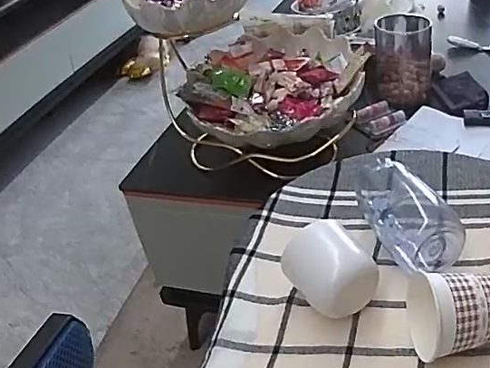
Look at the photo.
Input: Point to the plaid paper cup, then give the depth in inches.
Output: 471,314, 15.7 inches
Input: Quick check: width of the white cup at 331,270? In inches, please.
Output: 3.4 inches
